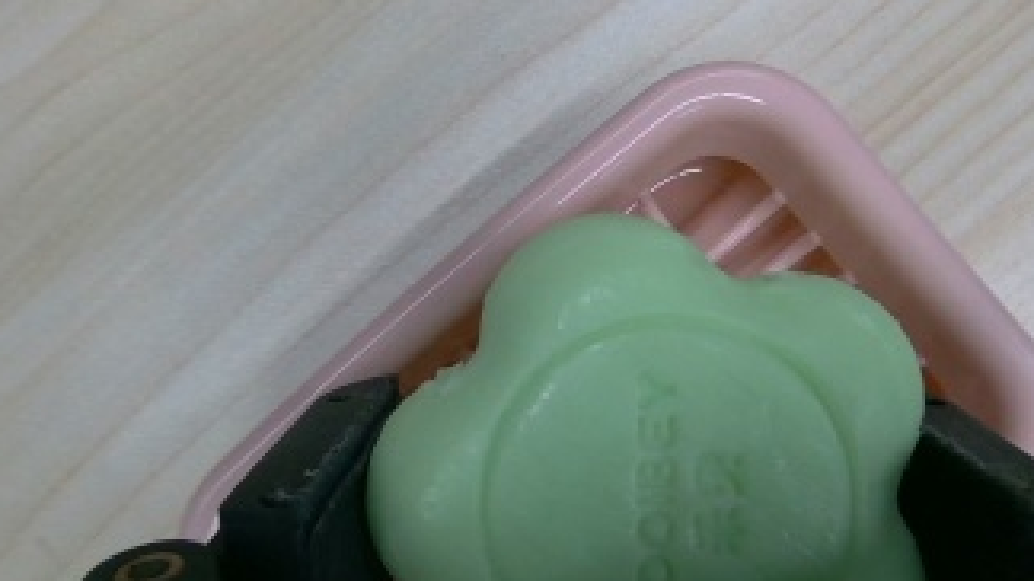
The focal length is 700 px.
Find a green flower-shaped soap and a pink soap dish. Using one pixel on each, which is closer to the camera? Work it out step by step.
Green flower-shaped soap: at (633, 483), depth ~ 7.0 cm
Pink soap dish: at (726, 158), depth ~ 11.7 cm
Comparison: 7.0 < 11.7
Answer: green flower-shaped soap
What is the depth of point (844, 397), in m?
0.072
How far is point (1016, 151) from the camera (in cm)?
13.4
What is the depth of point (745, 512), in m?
0.071
